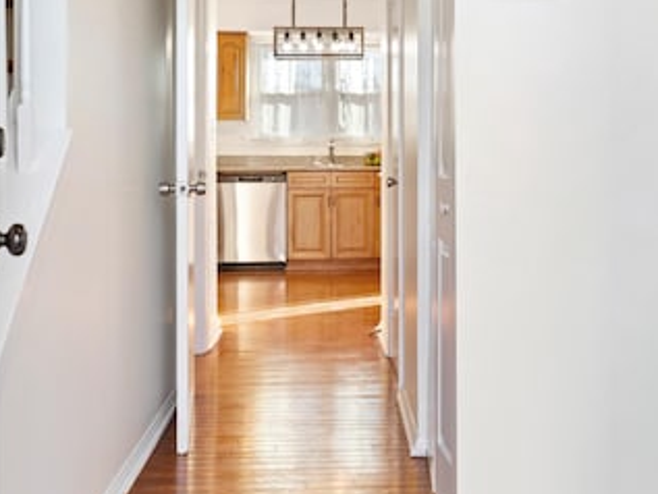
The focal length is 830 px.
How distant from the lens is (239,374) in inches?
164

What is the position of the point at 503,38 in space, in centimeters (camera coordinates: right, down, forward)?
(44, -53, 204)

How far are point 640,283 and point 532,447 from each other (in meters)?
0.50

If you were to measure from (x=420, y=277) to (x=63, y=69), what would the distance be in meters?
1.37

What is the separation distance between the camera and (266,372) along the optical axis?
4.18 m

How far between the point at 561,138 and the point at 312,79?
248 inches

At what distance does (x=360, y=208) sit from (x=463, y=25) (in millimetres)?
5439

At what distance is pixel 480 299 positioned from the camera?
6.90 feet

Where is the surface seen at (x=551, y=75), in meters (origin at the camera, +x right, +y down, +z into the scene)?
(0.57, -0.44, 2.06)

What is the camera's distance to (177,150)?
120 inches

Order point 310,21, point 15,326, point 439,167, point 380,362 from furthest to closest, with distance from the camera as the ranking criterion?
point 310,21, point 380,362, point 439,167, point 15,326

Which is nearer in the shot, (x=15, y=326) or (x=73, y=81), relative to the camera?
(x=15, y=326)

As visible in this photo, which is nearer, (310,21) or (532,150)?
(532,150)

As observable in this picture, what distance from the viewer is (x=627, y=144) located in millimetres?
2073

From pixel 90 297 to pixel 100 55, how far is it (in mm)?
709

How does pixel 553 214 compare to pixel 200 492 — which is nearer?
pixel 553 214

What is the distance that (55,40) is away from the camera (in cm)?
210

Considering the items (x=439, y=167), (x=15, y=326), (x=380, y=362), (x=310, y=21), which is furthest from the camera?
(x=310, y=21)

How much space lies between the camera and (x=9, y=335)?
178 centimetres

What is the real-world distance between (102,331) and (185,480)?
648mm

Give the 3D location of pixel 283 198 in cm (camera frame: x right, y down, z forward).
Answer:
(-40, -45, 751)

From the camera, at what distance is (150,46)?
3.28 metres

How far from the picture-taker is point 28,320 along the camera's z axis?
1.88 m
